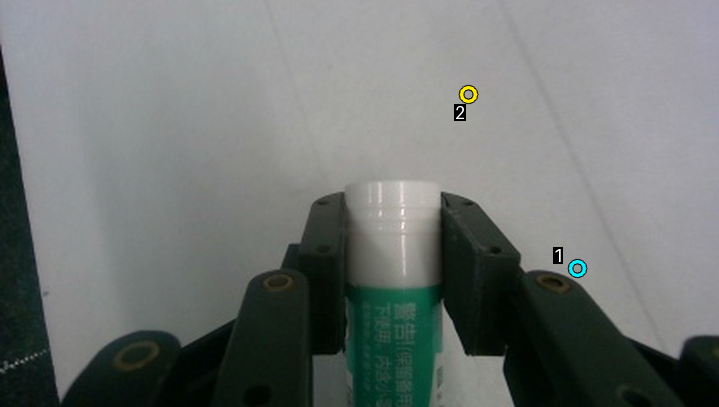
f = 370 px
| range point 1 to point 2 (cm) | 7.7 |
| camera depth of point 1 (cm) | 13.3 |
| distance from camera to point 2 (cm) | 14.5 |
